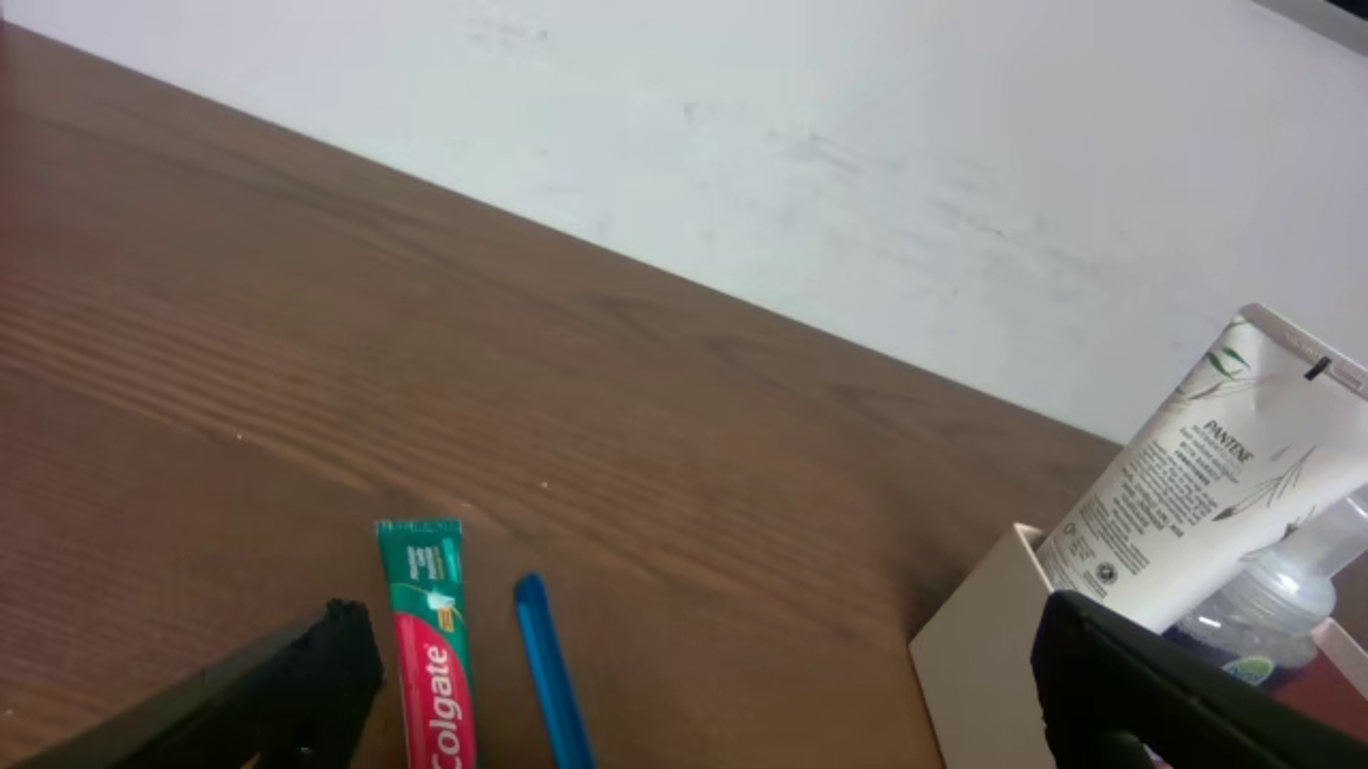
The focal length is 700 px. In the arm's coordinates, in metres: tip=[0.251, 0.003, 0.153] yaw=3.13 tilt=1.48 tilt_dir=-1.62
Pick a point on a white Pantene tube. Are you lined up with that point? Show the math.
White Pantene tube: pixel (1247, 456)
Spot straight below the gripper: below the image
Error right in the image ≈ 0.208 m
Error up in the image ≈ 0.130 m
Image right, in the arm's axes = (cos(yaw), sin(yaw)) = (cos(3.13), sin(3.13)) = (-1.000, 0.012)
Image up, in the arm's axes = (-sin(yaw), cos(yaw)) = (-0.012, -1.000)
Move = error right × image right + error up × image up = 0.208 × (-1.000, 0.012) + 0.130 × (-0.012, -1.000) = (-0.210, -0.128) m
Target = tip + move = (0.251, 0.003) + (-0.210, -0.128) = (0.041, -0.125) m
Distance to move = √((-0.210)² + (-0.128)²) = 0.246 m
Lined up (within 0.02 m)? 0.246 ≥ 0.02, so no
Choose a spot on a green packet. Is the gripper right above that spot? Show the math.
Green packet: pixel (420, 543)
Spot straight below the gripper: below the image
Error right in the image ≈ -0.056 m
Error up in the image ≈ 0.142 m
Image right, in the arm's axes = (cos(yaw), sin(yaw)) = (cos(3.13), sin(3.13)) = (-1.000, 0.012)
Image up, in the arm's axes = (-sin(yaw), cos(yaw)) = (-0.012, -1.000)
Move = error right × image right + error up × image up = -0.056 × (-1.000, 0.012) + 0.142 × (-0.012, -1.000) = (0.054, -0.143) m
Target = tip + move = (0.251, 0.003) + (0.054, -0.143) = (0.305, -0.140) m
Distance to move = √(0.054² + (-0.143)²) = 0.153 m
Lined up (within 0.02 m)? 0.153 ≥ 0.02, so no
